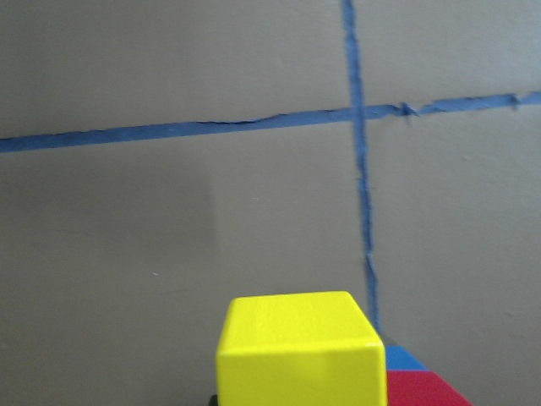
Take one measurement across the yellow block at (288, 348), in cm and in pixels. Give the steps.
Actual size ≈ 5.3 cm
Endpoints: (217, 348), (384, 348)
Size in pixels = 384 - 217 = 167 px
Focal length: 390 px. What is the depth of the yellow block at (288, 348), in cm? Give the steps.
Depth = focal length * actual size / size in pixels = 390 * 5.3 / 167 = 12.4 cm
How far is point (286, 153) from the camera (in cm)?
28.7
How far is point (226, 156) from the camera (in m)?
0.283
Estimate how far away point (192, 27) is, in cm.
28.0
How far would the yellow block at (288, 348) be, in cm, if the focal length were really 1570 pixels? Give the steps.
Depth = focal length * actual size / size in pixels = 1570 * 5.3 / 167 = 49.8 cm
